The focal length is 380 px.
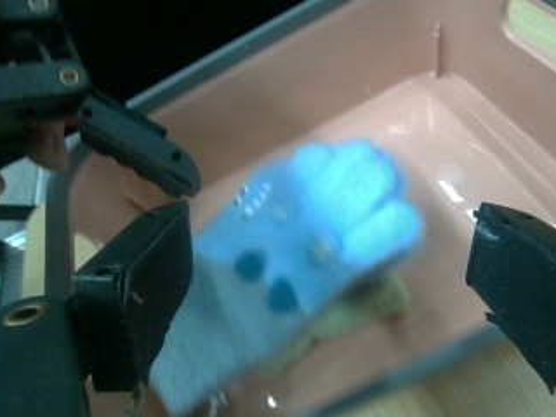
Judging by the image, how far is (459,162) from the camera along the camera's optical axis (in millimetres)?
227

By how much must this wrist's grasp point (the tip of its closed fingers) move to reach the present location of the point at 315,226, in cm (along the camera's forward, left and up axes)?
(4.9, -0.3, -0.1)

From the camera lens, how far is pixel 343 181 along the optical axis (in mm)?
163

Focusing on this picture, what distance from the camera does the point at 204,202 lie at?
281 millimetres

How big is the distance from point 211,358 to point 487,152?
194 millimetres

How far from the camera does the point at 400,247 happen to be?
0.142 metres

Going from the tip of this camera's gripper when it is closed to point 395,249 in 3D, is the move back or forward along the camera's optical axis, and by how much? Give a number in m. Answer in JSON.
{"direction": "forward", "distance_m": 0.030}

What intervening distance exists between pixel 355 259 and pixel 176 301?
8.2 cm

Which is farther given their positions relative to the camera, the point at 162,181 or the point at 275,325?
the point at 275,325

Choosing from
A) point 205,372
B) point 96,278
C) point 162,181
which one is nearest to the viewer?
point 96,278

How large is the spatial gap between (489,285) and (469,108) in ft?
0.639

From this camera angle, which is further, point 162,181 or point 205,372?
point 205,372

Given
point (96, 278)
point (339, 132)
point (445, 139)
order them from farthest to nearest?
point (339, 132)
point (445, 139)
point (96, 278)

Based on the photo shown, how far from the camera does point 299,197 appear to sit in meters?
0.173

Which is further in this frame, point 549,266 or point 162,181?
point 162,181

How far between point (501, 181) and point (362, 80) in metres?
0.111

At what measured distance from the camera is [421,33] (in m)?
0.243

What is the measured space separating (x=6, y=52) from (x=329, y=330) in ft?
0.528

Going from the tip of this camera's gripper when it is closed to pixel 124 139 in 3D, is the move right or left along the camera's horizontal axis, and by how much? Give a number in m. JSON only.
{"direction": "left", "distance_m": 0.058}

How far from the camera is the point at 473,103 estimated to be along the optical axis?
24.2 cm

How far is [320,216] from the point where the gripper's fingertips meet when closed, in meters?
0.050

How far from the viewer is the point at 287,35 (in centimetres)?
22.0

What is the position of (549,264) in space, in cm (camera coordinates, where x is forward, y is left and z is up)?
(6.6, -4.9, -1.0)

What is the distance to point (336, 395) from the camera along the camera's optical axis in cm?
18.9

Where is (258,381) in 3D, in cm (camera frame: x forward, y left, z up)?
(20.7, 1.1, -9.5)

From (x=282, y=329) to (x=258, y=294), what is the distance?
0.017 meters

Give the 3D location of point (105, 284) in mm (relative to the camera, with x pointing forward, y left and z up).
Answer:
(61, 28, -12)
